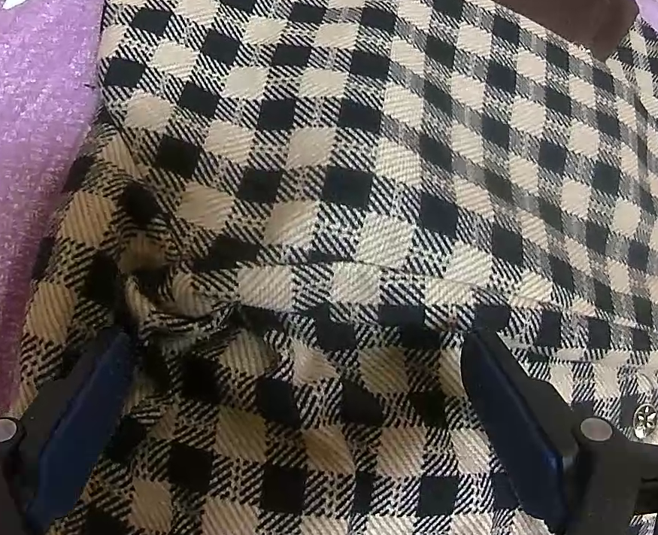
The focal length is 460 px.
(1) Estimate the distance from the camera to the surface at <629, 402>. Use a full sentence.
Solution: The distance from the camera to the surface at <629, 402> comes out to 0.156 metres.
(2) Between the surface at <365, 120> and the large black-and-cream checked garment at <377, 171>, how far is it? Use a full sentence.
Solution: Measured point to point, the large black-and-cream checked garment at <377, 171> and the surface at <365, 120> are 0.019 metres apart.
